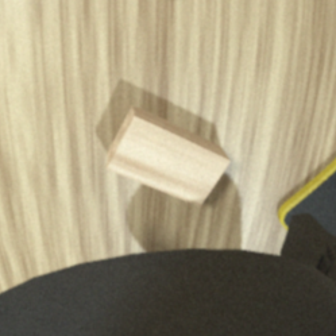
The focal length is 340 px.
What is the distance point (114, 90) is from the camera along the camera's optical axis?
17.9 centimetres

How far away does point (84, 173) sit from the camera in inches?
7.87

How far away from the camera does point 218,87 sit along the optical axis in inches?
7.34

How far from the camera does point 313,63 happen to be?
7.39 inches

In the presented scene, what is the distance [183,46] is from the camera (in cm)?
17.3

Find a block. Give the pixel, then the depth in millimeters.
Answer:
(166, 157), 182 millimeters

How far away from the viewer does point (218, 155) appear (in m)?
0.186

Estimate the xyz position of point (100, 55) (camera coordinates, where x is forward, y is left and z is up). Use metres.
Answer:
(0.168, 0.034, 0.059)

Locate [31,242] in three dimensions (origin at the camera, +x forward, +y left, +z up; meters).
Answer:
(0.220, 0.093, -0.053)

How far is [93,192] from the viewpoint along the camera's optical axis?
0.679ft

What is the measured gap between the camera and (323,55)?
0.186 meters

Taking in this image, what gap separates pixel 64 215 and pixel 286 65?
0.546ft
